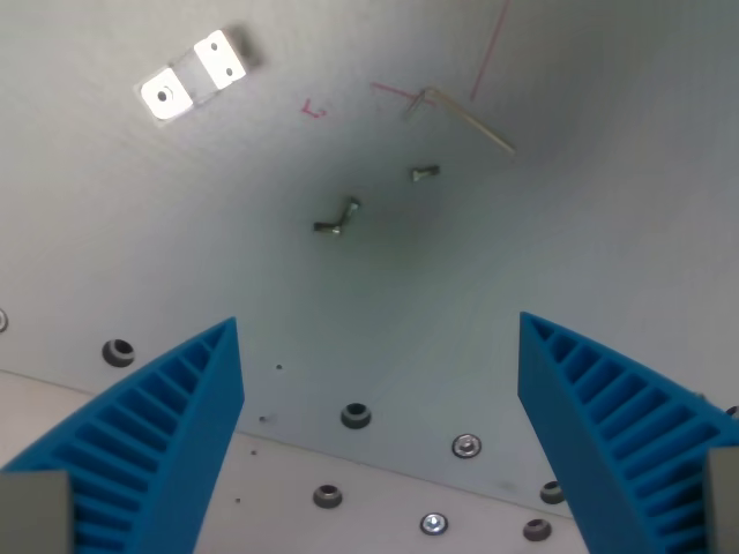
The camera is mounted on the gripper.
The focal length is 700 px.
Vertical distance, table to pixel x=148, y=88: 19 mm
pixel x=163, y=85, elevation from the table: 20 mm
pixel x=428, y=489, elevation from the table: 0 mm
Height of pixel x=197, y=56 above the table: 27 mm
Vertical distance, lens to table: 355 mm
